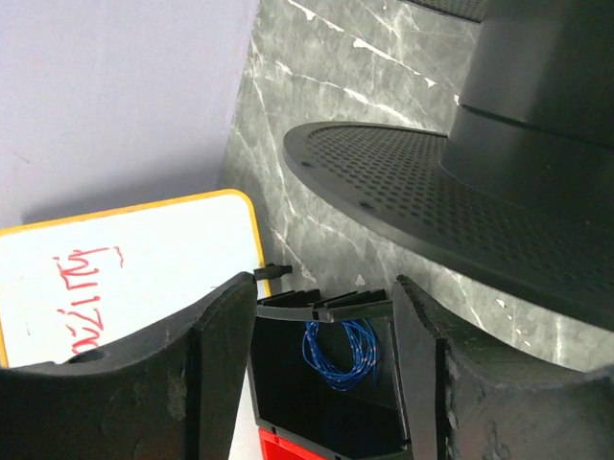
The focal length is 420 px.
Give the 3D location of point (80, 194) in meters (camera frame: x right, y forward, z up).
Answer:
(-0.255, 0.487, 0.040)

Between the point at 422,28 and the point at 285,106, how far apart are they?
0.177 m

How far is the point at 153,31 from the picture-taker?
420 mm

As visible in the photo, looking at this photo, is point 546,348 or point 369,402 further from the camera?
point 369,402

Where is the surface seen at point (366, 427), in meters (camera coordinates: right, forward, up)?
(0.050, 0.342, -0.166)

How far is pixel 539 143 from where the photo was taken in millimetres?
116

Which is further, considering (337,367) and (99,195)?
(99,195)

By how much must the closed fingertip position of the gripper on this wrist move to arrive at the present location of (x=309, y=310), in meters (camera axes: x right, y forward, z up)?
(-0.004, 0.169, -0.043)

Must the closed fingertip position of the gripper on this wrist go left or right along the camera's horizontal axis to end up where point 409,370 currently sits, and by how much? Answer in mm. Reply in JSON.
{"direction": "right", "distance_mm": 22}

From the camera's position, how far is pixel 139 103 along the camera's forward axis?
458mm

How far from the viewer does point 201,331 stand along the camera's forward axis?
95mm

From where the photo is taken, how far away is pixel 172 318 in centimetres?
10.4

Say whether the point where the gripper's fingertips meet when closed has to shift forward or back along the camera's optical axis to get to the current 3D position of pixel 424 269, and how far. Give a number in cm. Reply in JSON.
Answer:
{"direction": "forward", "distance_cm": 17.3}

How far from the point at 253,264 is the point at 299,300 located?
89 millimetres

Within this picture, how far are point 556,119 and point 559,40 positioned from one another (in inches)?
0.84

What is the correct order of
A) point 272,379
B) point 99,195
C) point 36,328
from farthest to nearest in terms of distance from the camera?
1. point 99,195
2. point 36,328
3. point 272,379

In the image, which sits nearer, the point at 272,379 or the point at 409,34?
the point at 409,34

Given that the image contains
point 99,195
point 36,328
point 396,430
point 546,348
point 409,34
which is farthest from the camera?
point 99,195

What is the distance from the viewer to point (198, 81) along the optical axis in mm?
476

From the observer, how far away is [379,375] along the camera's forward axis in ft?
1.219

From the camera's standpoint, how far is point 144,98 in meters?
0.457

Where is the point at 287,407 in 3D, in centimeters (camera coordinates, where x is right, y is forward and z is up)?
(-1.9, 40.8, -17.5)

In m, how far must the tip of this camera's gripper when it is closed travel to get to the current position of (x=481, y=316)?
0.188

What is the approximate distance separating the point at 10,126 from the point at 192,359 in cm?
42.8

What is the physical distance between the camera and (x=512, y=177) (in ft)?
0.401

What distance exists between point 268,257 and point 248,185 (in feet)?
0.299

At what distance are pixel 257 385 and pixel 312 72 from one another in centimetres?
30.5
